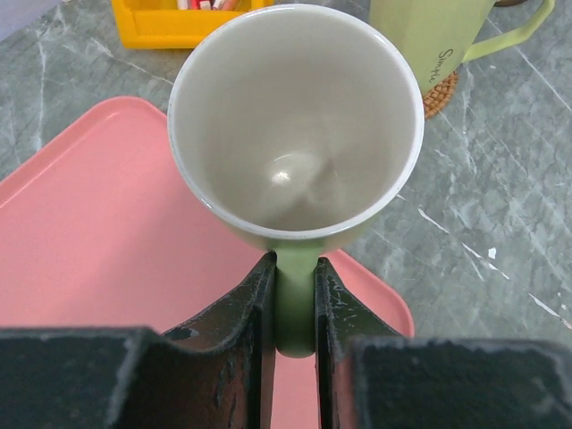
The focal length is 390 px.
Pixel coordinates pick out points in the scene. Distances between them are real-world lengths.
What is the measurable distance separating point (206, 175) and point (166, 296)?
16.2cm

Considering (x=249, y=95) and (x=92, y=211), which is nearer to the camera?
(x=249, y=95)

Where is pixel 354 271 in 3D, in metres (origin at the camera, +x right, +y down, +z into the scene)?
(0.049, 0.040, 0.271)

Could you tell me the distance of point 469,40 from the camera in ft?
0.842

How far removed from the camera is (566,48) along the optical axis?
34.0 centimetres

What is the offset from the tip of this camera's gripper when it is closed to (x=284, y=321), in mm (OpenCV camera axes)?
(-5, 17, -22)

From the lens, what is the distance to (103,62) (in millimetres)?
358

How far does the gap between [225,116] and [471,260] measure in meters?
0.214

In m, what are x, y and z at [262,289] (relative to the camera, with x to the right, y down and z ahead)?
(-0.006, 0.020, 0.105)

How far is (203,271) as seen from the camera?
0.917 feet

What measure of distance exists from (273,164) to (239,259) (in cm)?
11.2

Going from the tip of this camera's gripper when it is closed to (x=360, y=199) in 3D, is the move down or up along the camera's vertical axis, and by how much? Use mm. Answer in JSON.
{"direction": "up", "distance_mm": 25}

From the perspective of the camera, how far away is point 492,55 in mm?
341

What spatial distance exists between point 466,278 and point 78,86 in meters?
0.358

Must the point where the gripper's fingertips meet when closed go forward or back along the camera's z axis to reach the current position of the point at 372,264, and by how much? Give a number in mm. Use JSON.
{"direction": "forward", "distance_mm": 128}

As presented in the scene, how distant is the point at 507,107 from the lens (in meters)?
0.320

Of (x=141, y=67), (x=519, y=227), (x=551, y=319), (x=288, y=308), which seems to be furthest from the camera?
(x=141, y=67)

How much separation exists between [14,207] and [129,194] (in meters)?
0.085

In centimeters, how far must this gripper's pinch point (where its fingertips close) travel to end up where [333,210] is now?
4.0

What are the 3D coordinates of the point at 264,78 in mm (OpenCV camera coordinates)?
(-8, -53, 152)

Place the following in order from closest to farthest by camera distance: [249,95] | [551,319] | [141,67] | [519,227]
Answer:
[249,95] < [551,319] < [519,227] < [141,67]

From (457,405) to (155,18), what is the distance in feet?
1.158

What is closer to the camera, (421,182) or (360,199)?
(360,199)

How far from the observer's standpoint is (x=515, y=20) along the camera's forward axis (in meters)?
0.356

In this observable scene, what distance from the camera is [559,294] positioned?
0.857ft

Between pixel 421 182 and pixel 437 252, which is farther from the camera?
pixel 421 182

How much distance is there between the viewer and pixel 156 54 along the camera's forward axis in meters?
0.358
